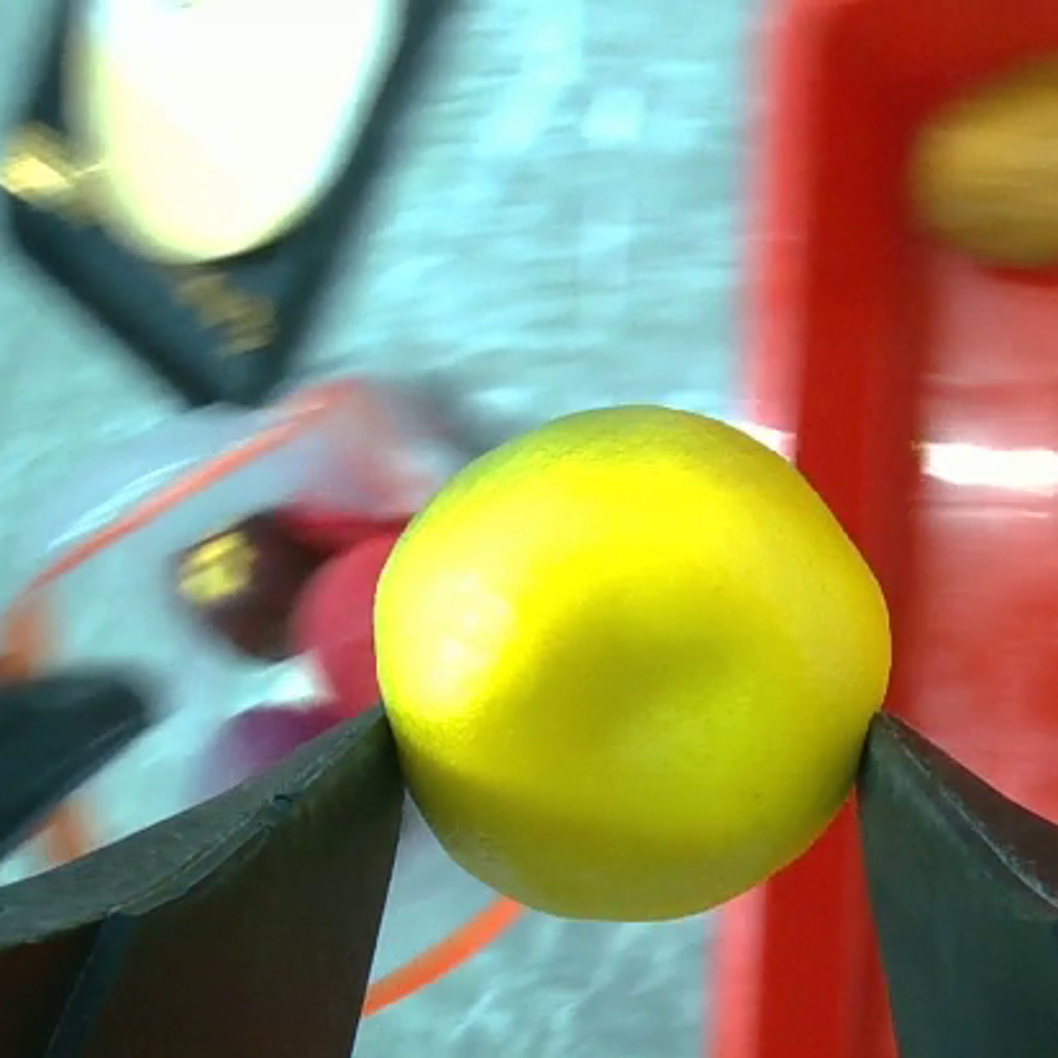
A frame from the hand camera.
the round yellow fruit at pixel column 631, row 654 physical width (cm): 7
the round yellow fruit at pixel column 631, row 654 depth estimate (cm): 12
